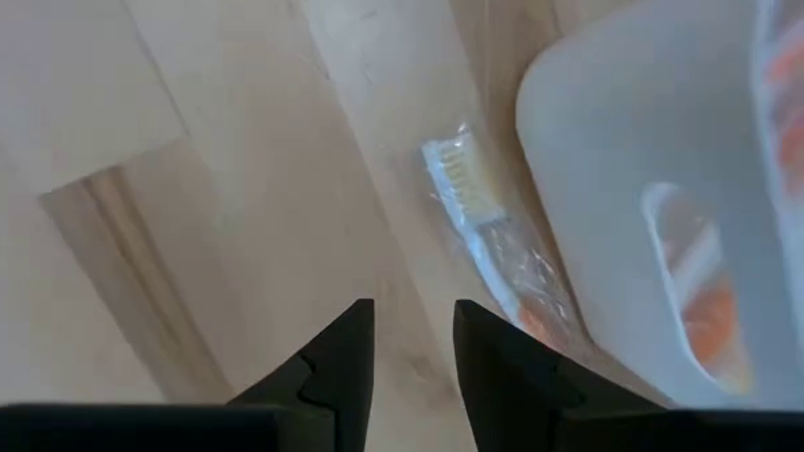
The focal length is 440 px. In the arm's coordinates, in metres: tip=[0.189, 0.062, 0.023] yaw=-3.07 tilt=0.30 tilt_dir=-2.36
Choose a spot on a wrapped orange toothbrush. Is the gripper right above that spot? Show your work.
Wrapped orange toothbrush: at (488, 248)
Going straight down, the gripper lands at: (379, 280)
Gap right in the image: about 0.040 m
Gap up in the image: about 0.009 m
Image right, in the arm's axes = (cos(yaw), sin(yaw)) = (cos(-3.07), sin(-3.07)) = (-0.997, -0.072)
Image up, in the arm's axes = (-sin(yaw), cos(yaw)) = (0.072, -0.997)
Move = gap right * image right + gap up * image up = 0.040 * (-0.997, -0.072) + 0.009 * (0.072, -0.997) = (-0.039, -0.012) m
Target = tip + move = (0.189, 0.062) + (-0.039, -0.012) = (0.150, 0.050) m
Length of the move = sqrt((-0.039)^2 + (-0.012)^2) = 0.041 m
Lined up (within 0.02 m)? 0.041 >= 0.02, so no
